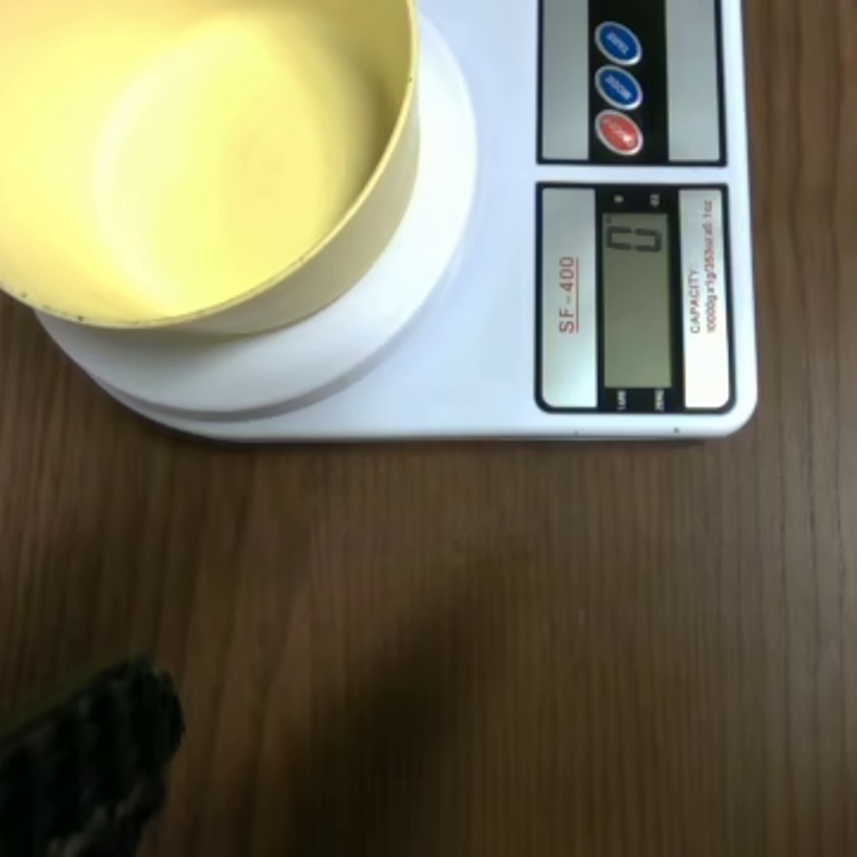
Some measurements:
1. Determine whether the grey display at column 639, row 260 is narrower than 0.041m. (Y/N)
Y.
2. How long is the grey display at column 639, row 260 please in meters? Tell me briefly.
The maximum extent of the grey display at column 639, row 260 is roughly 0.051m.
3. How far is the pale yellow bowl from me, looking through this camera in meters? Tell me briefly.
The z-distance from the camera to the pale yellow bowl is 0.218m.
